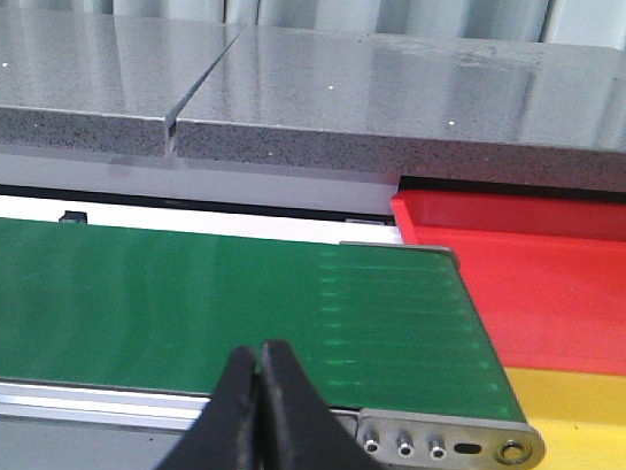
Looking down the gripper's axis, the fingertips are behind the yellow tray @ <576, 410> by 0.184 m.
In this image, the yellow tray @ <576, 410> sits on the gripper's right.
